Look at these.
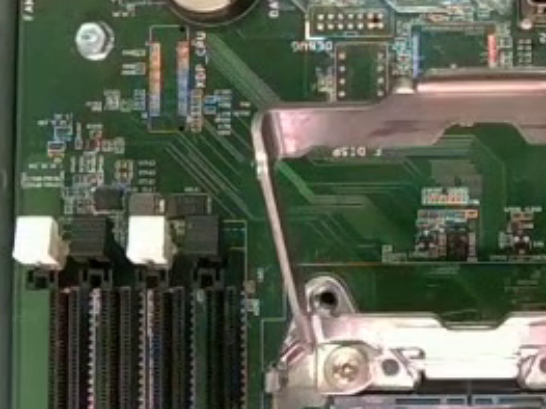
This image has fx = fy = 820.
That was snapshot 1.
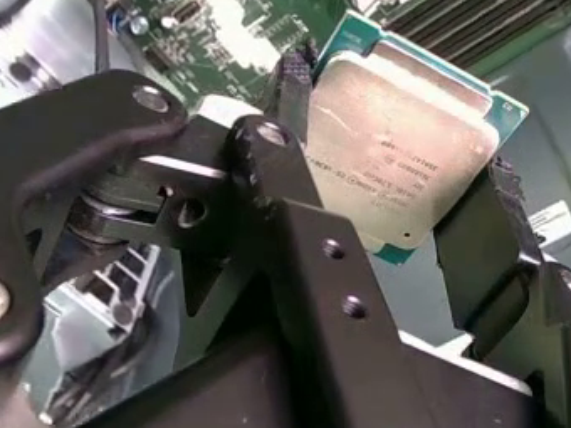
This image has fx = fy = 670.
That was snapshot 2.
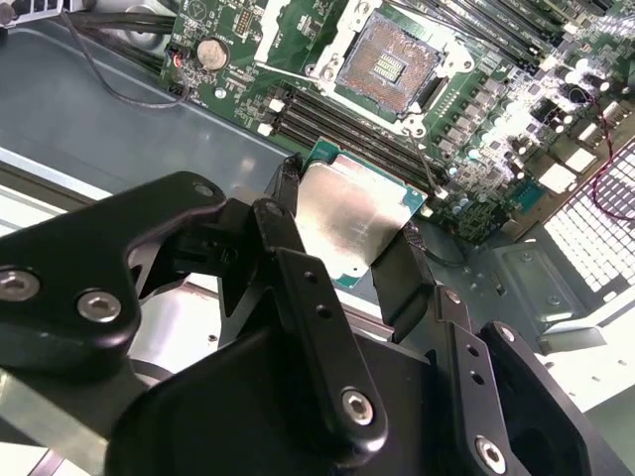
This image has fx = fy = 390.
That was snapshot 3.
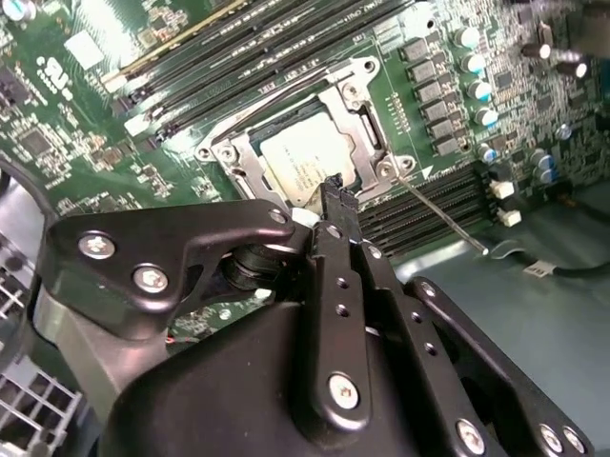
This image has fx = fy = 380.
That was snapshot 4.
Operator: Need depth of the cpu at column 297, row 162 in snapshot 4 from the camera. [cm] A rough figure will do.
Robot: 20 centimeters
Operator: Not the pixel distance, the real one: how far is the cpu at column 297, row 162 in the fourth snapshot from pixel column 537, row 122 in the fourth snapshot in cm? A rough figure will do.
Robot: 13 centimeters
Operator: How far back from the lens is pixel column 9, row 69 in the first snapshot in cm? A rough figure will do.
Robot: 18 centimeters
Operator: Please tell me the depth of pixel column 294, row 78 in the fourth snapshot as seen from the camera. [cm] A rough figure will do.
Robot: 18 centimeters
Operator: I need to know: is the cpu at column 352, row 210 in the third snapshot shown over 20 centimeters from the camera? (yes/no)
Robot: no
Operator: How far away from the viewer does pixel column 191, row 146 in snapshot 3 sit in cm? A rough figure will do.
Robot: 26 centimeters
